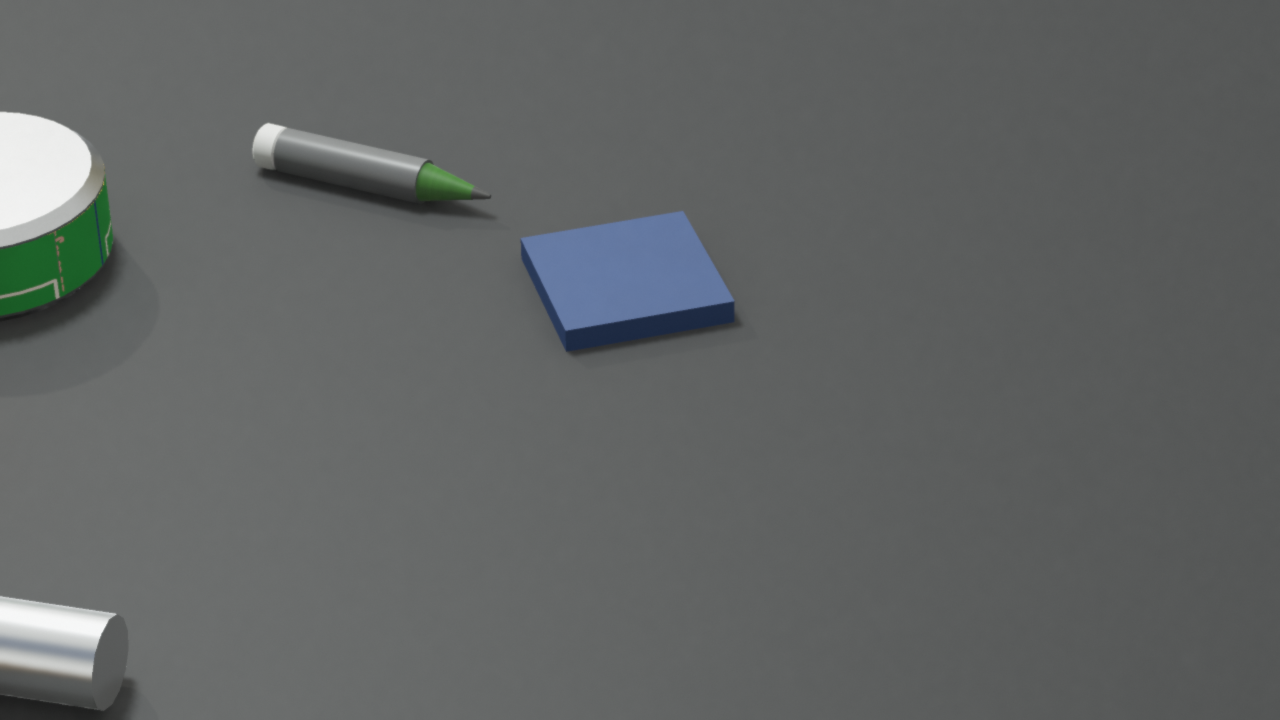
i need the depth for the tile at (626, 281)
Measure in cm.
The distance between the lens and the tile at (626, 281) is 101.8 cm.

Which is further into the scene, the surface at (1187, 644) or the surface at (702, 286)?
Measured from the camera, the farther of the surface at (1187, 644) and the surface at (702, 286) is the surface at (702, 286).

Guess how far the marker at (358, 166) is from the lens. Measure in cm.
In this image, the depth of the marker at (358, 166) is roughly 107.0 cm.

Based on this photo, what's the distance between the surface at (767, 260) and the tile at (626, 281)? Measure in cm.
In the real scene, the surface at (767, 260) and the tile at (626, 281) are separated by 5.4 cm, point to point.

